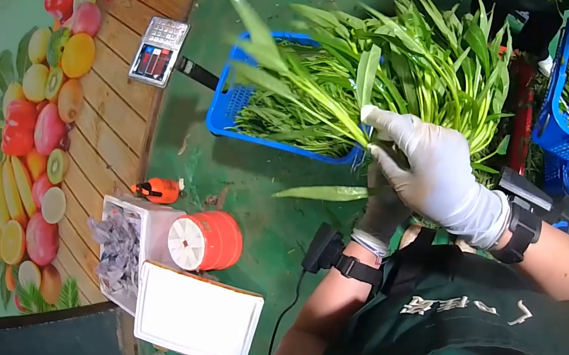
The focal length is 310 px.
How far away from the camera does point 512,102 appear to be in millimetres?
831

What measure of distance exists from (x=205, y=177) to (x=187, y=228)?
15.43 inches

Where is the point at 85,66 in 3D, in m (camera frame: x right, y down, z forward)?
(-1.136, -0.601, 1.398)

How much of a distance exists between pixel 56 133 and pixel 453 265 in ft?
6.336

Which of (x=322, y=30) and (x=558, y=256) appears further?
(x=322, y=30)

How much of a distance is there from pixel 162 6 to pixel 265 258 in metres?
1.731

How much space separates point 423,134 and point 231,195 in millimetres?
1433

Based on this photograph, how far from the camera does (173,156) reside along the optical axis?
6.132 feet

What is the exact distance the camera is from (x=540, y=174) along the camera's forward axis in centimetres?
93.1

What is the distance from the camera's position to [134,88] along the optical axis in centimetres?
182.8

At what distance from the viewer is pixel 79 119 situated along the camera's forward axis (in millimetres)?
1499

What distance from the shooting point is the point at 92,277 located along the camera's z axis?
1.649m

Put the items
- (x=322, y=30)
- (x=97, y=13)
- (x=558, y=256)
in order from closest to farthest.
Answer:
(x=558, y=256), (x=322, y=30), (x=97, y=13)

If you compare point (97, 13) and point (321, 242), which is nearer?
point (321, 242)

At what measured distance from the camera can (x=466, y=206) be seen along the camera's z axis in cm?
23.1

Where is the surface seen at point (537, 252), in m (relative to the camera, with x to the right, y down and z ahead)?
(0.227, 0.071, 0.209)

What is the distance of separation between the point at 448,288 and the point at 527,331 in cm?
8.0

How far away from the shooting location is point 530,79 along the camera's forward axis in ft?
2.419

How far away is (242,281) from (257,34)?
54.11 inches

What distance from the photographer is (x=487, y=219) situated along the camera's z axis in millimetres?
227

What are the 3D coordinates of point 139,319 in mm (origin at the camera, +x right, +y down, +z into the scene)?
(-778, 719, 1378)

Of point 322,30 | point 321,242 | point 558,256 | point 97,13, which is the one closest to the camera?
point 558,256
